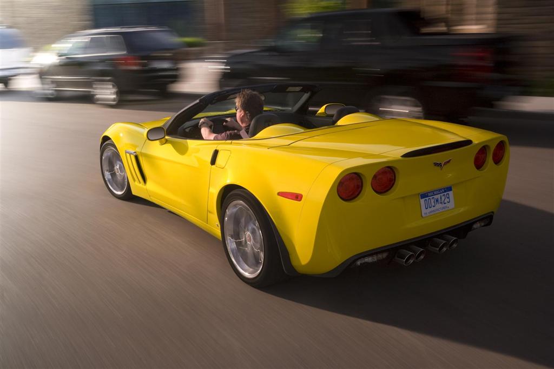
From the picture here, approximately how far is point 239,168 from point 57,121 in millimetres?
9129

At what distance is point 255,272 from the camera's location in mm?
3752

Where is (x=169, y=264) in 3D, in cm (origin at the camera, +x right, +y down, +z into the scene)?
(-76, 57, 423)

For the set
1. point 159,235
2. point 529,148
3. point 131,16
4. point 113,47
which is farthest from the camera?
point 131,16

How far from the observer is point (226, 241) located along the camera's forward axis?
3.96 metres

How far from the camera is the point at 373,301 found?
3512 millimetres

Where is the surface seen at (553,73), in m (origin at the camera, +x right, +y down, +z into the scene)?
(5.87, -2.37, 12.72)

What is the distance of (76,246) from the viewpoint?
4.68 meters

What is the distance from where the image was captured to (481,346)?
2.97 meters

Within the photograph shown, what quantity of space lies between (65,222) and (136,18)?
28.2 metres

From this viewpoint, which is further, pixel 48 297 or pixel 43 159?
pixel 43 159

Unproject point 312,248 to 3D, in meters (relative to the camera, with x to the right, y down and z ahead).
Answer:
(0.19, 0.34, 3.23)

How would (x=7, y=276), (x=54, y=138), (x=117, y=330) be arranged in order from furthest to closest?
(x=54, y=138) > (x=7, y=276) > (x=117, y=330)

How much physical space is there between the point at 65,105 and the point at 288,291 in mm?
12068

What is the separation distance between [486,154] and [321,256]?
1.31m

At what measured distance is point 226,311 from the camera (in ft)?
11.4

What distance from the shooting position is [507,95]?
794cm

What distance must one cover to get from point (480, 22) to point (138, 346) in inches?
554

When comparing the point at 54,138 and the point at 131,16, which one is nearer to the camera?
the point at 54,138

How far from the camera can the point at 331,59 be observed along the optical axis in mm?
9086

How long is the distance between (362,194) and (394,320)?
0.72 m

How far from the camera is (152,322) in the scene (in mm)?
3369

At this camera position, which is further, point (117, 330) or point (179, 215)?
point (179, 215)
